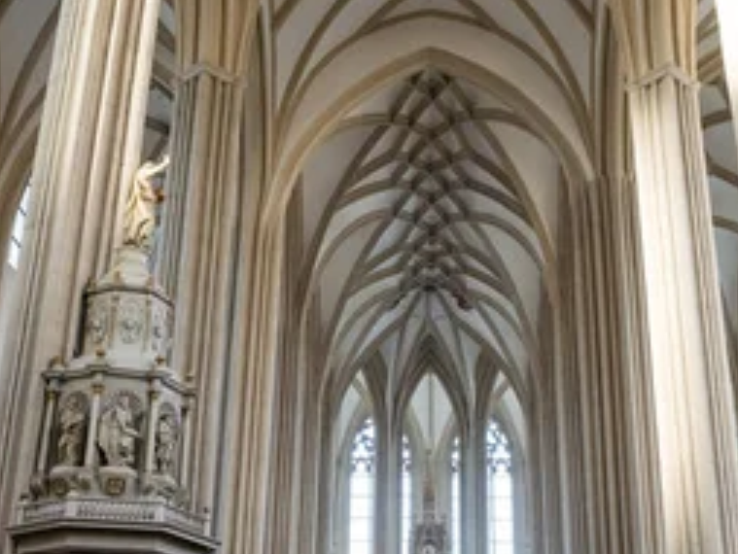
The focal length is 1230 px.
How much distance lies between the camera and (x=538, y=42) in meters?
20.2

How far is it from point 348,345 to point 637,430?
50.3 ft

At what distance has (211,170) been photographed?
1488cm

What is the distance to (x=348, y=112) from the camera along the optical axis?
2095cm

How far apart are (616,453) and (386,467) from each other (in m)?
15.7

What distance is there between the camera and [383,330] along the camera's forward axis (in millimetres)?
33012

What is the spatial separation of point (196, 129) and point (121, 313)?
6.58 metres

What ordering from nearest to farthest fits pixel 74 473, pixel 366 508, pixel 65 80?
pixel 74 473, pixel 65 80, pixel 366 508

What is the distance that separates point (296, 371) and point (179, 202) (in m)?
11.8

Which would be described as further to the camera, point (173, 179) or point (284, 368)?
point (284, 368)

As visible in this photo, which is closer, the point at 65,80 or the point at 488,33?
the point at 65,80

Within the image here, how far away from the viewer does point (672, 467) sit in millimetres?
13047

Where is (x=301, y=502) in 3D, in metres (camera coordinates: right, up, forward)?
(-1.44, -4.91, 27.06)

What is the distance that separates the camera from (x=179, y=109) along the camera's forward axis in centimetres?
1518

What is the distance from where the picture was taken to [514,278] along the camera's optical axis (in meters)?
28.0

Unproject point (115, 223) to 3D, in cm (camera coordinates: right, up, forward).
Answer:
(-193, 42, 947)

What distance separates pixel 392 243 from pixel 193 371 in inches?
590

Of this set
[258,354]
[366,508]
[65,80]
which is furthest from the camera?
[366,508]

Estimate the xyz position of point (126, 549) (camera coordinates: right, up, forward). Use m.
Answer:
(-1.55, -1.75, 8.06)

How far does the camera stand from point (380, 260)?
94.4ft

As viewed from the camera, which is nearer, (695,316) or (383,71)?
(695,316)

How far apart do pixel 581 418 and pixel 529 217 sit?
194 inches

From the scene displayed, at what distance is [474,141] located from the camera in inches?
957
